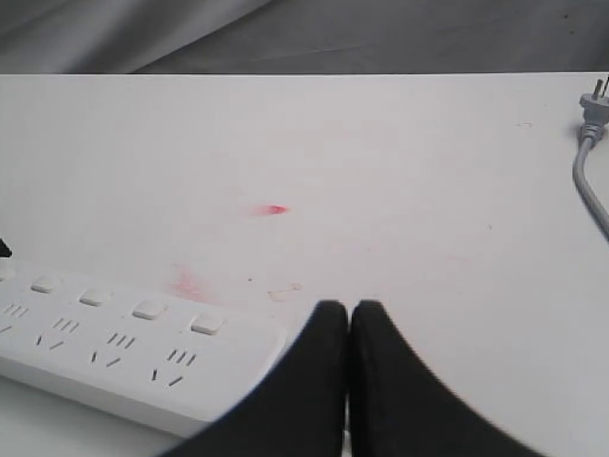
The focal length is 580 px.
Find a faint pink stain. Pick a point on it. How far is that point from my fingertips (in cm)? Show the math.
Where the fingertips would meet: pixel (349, 373), depth ≈ 12.0 cm
Faint pink stain: pixel (189, 287), depth ≈ 40.8 cm
Forward = object depth − fingertip depth = 40.8 − 12.0 = 28.8 cm
Right of the fingertips ≈ -10.8 cm
Down from the fingertips ≈ 2.1 cm
Straight-line distance = √(forward² + right² + down²) = √(28.8² + (-10.8)² + 2.1²) = 30.8 cm
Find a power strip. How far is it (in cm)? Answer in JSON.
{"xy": [165, 363], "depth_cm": 31.3}
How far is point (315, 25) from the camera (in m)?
1.21
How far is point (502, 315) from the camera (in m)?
0.36
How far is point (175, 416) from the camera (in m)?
0.29
